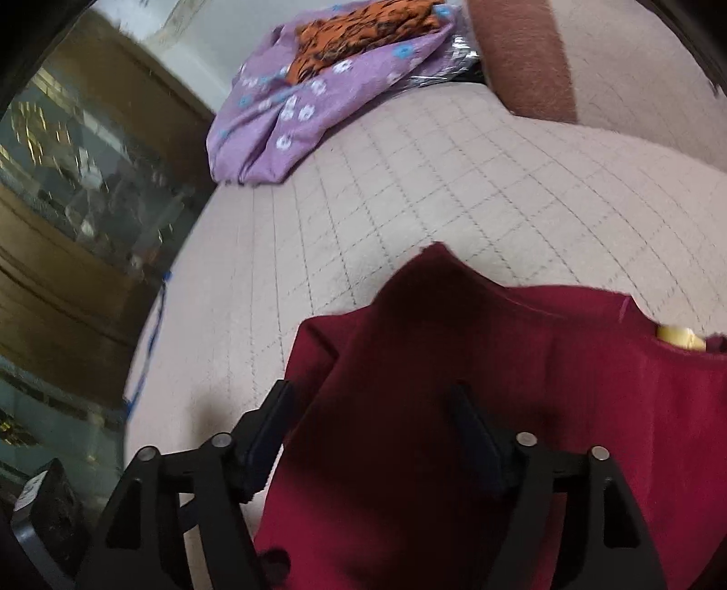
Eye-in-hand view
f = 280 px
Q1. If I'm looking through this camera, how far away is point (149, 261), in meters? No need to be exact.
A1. 0.64m

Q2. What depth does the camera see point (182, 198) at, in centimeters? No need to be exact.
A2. 68cm

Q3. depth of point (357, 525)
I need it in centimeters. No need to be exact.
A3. 9cm

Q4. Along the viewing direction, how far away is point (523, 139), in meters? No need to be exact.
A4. 0.19m

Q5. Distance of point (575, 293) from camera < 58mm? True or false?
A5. False

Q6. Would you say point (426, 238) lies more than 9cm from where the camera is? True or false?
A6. True

